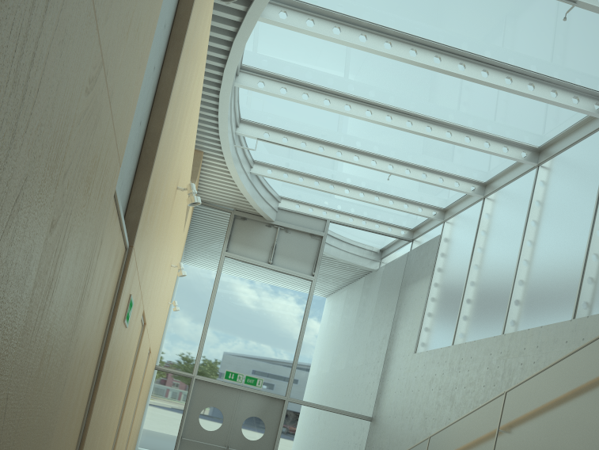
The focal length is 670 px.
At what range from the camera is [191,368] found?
13.5m

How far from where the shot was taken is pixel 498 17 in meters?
7.66

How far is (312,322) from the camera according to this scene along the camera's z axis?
1428 centimetres

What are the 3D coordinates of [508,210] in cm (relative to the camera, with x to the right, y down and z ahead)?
(326, -21, 1082)

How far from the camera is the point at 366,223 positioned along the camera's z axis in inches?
593

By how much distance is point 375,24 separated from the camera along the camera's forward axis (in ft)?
26.9

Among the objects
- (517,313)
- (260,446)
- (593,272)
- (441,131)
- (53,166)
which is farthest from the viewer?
(260,446)

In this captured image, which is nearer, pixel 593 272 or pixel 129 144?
pixel 129 144

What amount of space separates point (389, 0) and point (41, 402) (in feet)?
22.4

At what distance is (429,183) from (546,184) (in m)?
2.35

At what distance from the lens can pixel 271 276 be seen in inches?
565

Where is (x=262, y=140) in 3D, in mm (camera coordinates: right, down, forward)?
(-586, -1269, 11383)

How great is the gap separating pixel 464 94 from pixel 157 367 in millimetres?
7800

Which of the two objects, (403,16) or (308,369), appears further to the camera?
(308,369)

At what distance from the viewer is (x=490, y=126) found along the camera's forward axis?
9.97 m

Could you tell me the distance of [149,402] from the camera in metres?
13.2

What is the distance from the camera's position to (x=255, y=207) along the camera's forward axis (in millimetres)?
13883

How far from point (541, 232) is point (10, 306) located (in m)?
9.16

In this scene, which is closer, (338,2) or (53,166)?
(53,166)

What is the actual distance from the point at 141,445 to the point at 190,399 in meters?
1.34

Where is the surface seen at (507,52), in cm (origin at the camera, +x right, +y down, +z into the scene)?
(233, -185, 821)

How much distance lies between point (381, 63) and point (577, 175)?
2.90 metres

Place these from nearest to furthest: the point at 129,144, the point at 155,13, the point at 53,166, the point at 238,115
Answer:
the point at 53,166
the point at 155,13
the point at 129,144
the point at 238,115
